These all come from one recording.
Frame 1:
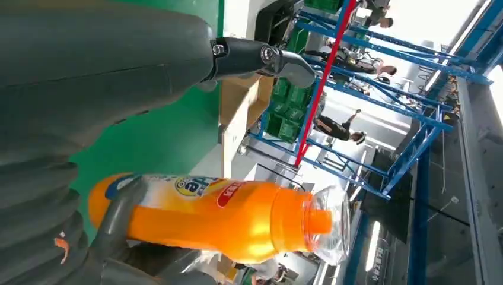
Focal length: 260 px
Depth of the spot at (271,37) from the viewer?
92.6 cm
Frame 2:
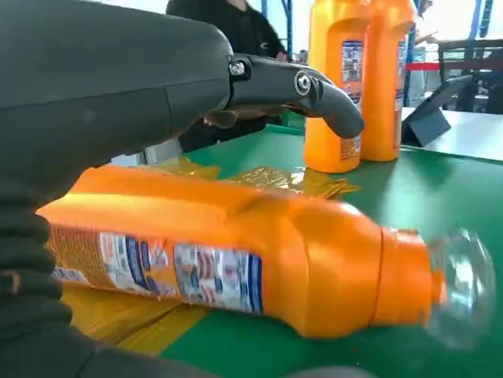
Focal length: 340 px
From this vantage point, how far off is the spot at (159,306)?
23.2 cm
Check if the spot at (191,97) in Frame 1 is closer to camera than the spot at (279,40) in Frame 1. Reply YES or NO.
YES
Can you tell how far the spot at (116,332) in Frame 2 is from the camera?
21.3 cm
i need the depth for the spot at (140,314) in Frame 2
22.6 cm
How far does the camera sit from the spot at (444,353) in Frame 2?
17.3 cm
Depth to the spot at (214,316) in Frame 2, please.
22.2 cm
